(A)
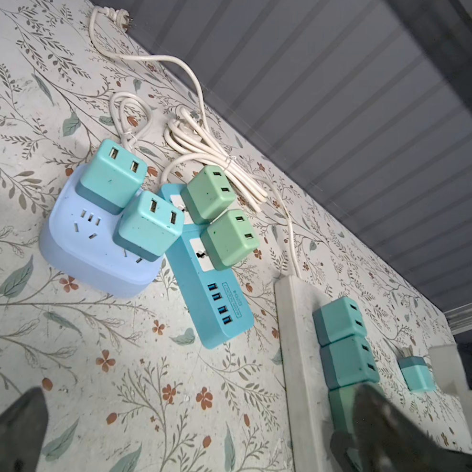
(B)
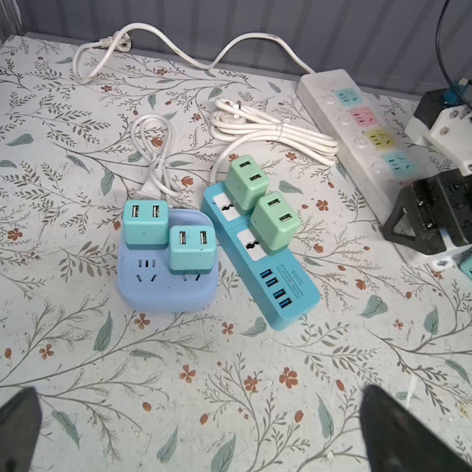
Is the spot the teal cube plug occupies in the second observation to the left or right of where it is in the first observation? right
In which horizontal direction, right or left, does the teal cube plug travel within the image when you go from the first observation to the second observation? right
